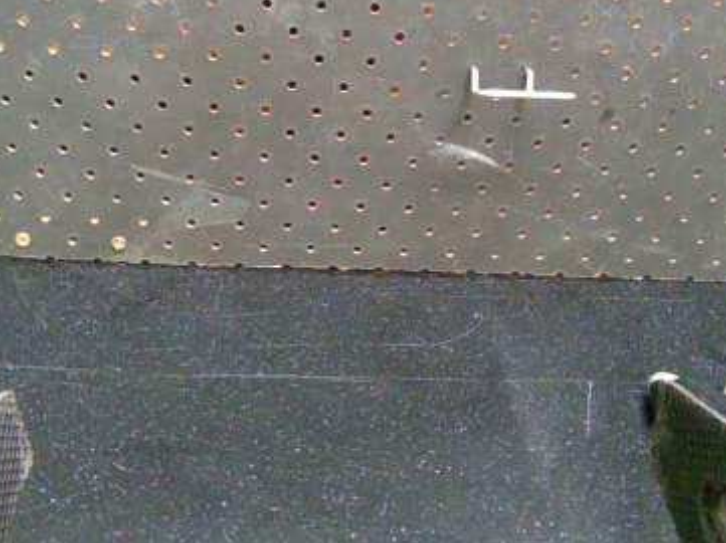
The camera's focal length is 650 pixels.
[request] To put the metal hook at (495, 93) where the pegboard at (81, 41) is, should it go right or left in the photo?
[reply] Left.
[request] Quick check: if the gripper pushes 35 centimetres straight ahead, do the fingertips stop short of the metal hook at (495, 93)? (Y/N)
[reply] N.
